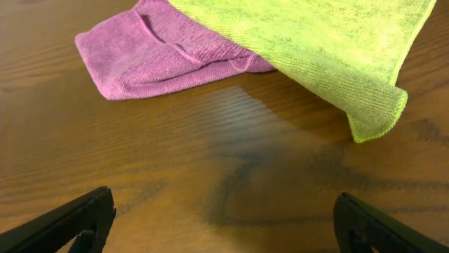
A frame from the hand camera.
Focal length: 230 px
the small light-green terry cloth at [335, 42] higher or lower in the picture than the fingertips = higher
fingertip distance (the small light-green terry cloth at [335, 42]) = 0.19 m
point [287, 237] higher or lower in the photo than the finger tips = lower
